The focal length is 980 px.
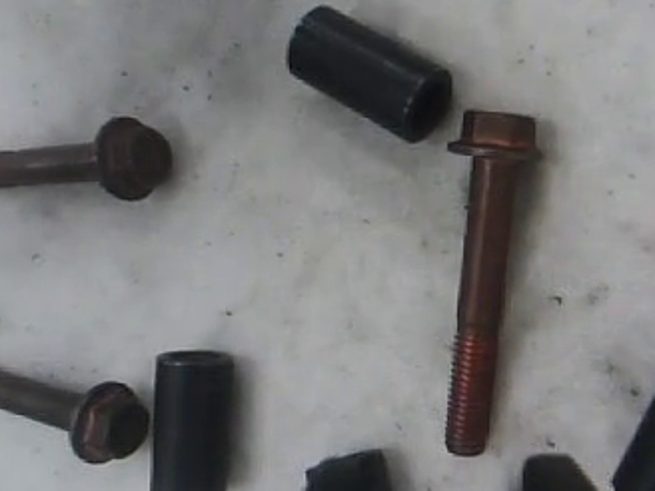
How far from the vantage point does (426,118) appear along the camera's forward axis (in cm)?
20.7

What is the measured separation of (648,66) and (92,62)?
143 mm

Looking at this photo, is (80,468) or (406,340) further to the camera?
(80,468)

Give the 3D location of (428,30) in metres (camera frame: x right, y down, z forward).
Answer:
(0.022, -0.047, 0.215)

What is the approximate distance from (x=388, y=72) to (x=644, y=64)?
0.052 m

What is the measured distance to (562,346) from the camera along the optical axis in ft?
0.659

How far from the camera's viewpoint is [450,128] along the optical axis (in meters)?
0.213

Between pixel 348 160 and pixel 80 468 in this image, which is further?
pixel 80 468

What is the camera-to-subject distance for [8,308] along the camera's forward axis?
0.278m

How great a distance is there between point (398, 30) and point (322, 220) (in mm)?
47

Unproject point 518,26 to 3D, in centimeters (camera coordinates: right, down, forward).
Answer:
(4.0, -4.7, 20.5)

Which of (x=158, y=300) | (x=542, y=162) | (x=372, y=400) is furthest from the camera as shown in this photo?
(x=158, y=300)

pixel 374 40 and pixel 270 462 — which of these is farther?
pixel 270 462

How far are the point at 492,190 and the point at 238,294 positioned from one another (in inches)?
2.93

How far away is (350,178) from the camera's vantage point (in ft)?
0.741

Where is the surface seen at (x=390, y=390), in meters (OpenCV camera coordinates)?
(0.014, 0.033, 0.221)

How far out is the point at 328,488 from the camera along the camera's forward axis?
0.106 m

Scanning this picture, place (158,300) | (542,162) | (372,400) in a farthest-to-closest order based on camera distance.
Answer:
1. (158,300)
2. (372,400)
3. (542,162)

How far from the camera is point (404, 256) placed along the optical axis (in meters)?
0.219

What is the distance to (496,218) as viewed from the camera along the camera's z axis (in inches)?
7.78

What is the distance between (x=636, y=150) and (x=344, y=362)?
82 mm

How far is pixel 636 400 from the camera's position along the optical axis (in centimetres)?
19.3

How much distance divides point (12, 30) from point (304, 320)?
116 millimetres
